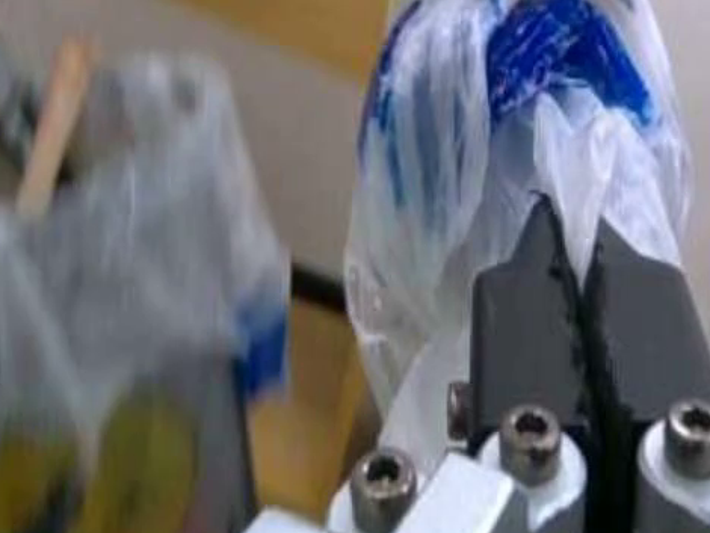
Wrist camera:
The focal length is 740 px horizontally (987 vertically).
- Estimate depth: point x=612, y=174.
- roughly 13.1 cm
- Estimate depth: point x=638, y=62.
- roughly 14.1 cm
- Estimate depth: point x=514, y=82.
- roughly 14.0 cm
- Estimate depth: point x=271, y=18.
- roughly 59.7 cm
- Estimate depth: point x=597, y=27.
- roughly 14.2 cm
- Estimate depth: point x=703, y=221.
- roughly 127.1 cm
